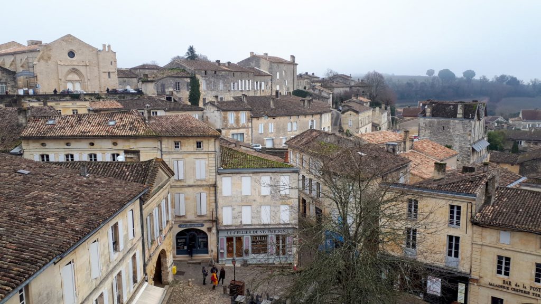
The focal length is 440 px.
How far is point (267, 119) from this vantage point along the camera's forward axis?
5116 cm

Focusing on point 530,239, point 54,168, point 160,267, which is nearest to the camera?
point 54,168

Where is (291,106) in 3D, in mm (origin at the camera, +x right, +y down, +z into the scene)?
(2611, -5652, 55375)

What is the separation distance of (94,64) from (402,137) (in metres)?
42.0

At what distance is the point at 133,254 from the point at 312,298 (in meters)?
7.73

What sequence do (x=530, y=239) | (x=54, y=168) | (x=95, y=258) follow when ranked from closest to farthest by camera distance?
(x=95, y=258)
(x=54, y=168)
(x=530, y=239)

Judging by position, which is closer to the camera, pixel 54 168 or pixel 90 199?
pixel 90 199

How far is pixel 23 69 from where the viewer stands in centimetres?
5550

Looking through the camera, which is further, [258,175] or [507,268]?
[258,175]

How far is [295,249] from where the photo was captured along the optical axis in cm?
2744

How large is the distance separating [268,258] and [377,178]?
7340 millimetres

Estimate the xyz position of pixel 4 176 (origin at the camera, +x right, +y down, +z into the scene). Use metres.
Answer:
(-8.80, 0.79, 14.63)

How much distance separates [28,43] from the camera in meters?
66.2

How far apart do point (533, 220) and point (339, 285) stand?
36.2ft

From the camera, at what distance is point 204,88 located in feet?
203

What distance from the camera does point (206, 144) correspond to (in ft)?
91.2

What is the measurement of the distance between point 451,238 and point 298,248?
10.1 m

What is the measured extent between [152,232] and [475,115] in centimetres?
4052

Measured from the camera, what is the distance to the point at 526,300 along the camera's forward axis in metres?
20.8

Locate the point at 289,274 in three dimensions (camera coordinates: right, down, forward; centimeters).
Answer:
(71, 464, 1678)

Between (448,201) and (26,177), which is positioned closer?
(26,177)

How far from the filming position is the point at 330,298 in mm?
15664

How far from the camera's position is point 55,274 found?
11.7m
